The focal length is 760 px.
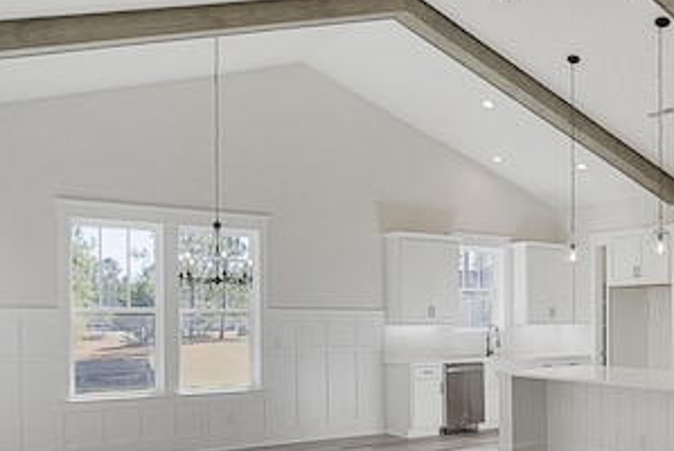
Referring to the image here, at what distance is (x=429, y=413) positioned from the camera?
328 inches

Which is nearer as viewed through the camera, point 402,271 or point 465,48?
point 465,48

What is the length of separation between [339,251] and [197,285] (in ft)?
5.36

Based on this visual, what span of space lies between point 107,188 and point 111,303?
1.08 meters

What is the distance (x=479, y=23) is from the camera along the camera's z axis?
7.01m

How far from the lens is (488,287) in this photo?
31.8ft

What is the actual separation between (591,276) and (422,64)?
3673 mm

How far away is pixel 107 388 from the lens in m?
7.36

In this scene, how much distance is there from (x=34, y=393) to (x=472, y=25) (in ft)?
16.7

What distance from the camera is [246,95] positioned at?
8.23 m

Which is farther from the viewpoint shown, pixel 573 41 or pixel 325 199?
pixel 325 199

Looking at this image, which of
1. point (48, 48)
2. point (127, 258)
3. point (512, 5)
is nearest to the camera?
point (48, 48)

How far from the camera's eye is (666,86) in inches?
271

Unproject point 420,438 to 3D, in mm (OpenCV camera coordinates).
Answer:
(921, 2348, 8123)

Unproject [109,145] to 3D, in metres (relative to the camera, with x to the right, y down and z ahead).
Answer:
(-2.08, -0.71, 7.52)

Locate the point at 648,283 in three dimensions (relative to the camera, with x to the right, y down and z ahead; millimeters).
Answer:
(3614, 657, 8469)

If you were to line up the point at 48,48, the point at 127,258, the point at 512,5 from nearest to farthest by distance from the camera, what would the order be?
the point at 48,48
the point at 512,5
the point at 127,258

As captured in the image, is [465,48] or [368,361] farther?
[368,361]

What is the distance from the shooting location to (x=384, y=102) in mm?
8960

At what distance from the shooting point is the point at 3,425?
22.2ft

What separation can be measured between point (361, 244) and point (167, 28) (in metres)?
3.69

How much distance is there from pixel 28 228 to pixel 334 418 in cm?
358

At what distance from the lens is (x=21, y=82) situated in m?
6.67
